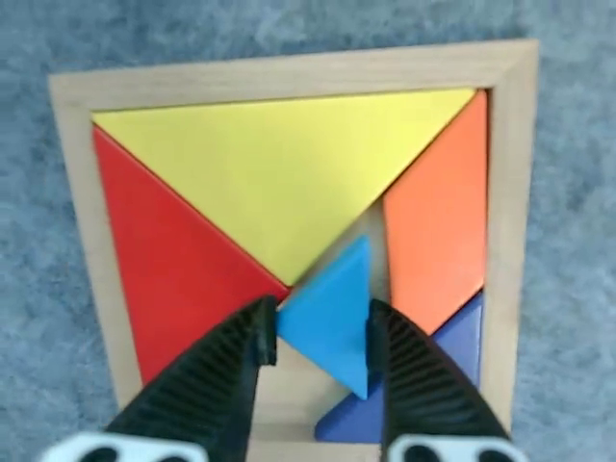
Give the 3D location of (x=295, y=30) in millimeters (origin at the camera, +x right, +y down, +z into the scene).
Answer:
(-6, -52, 112)

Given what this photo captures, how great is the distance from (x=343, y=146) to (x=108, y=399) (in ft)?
0.381

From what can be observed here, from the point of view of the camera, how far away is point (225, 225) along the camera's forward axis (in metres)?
0.125

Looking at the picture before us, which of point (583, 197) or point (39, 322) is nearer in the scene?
point (583, 197)

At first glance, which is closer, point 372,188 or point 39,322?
point 372,188

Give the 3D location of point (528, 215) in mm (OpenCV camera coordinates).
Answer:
(58, -5, 120)

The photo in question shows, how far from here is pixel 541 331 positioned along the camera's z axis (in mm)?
130

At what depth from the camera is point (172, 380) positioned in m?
0.090

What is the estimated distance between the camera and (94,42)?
11.6 cm

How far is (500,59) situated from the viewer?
10.8cm

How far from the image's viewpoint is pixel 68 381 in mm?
146

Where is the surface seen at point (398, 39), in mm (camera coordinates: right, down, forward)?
(20, -49, 110)

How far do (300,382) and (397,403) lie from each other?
2.40 inches

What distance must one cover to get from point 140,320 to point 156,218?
0.034m

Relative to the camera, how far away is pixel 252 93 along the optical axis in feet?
0.374

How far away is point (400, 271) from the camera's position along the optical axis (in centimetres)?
12.7

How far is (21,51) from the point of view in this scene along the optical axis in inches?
4.57

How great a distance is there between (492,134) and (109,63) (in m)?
0.104

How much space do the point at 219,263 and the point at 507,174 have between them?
8.5cm

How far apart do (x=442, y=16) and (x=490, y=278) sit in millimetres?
72

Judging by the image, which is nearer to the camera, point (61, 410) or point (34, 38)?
point (34, 38)
